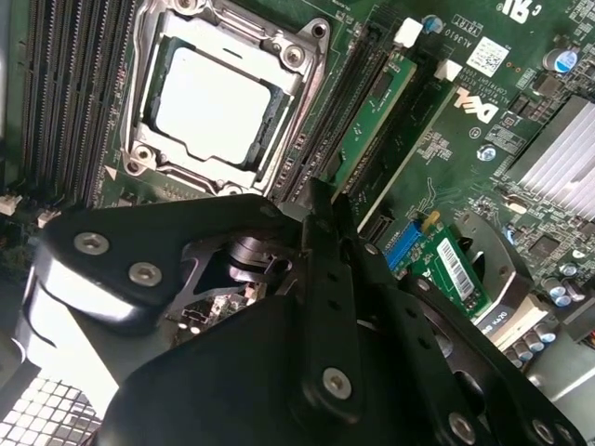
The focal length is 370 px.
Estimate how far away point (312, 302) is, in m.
0.082
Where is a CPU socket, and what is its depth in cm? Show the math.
Pixel: (226, 84)
Edges: (132, 81), (307, 114)
Apparent size = √((307 - 132)² + (114 - 81)²) = 178 px
Real size ≈ 7.7 cm
Distance = focal length · real size / apparent size = 370 · 7.7 / 178 = 16.0 cm
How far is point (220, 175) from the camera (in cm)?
17.7
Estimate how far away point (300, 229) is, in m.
0.129
